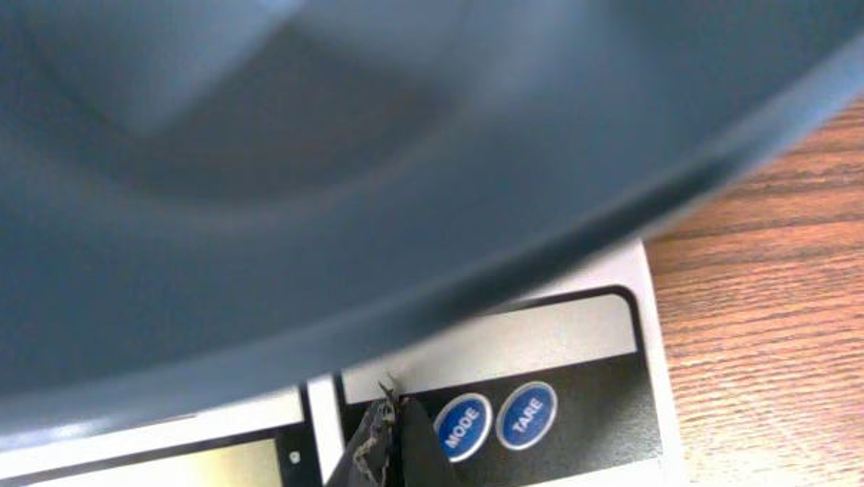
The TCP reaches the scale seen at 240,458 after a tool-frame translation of 3.3 cm to the left, 0.7 cm down and 0.3 cm back.
